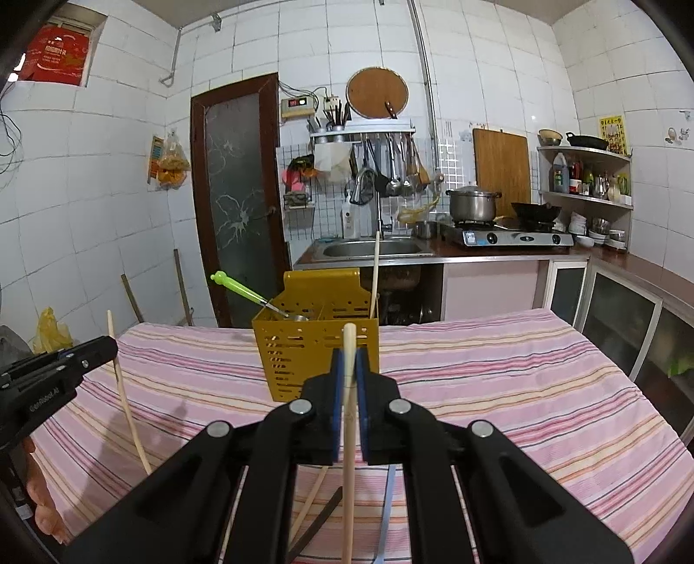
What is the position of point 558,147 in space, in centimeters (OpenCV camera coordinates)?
(137.3, -89.7, 116.0)

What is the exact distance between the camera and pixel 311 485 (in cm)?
21.3

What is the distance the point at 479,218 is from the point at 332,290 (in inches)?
41.31

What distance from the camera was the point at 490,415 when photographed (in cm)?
27.1

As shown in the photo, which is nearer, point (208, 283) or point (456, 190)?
point (456, 190)

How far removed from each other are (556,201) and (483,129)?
2.384ft

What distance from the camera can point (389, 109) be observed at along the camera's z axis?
4.292 feet

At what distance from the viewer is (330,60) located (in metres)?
1.216

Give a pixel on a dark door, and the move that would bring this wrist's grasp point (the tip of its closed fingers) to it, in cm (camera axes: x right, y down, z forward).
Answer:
[243, 195], offset (-66.6, -60.3, 141.3)

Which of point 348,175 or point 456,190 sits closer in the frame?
point 456,190

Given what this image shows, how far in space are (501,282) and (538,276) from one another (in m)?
0.241

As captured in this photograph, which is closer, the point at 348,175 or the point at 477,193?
the point at 477,193

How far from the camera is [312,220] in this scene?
1.559 metres

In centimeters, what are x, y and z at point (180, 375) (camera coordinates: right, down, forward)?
(-29.3, 15.8, 38.1)

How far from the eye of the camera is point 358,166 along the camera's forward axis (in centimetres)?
139.8

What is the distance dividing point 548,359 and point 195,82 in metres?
2.277

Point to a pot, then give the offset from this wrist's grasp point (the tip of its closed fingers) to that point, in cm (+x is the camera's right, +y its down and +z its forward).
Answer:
(473,204), offset (58.6, -41.4, 98.8)

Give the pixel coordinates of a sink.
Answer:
(368, 248)

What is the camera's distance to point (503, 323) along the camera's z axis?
1.509 ft

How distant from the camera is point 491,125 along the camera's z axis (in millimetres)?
1314
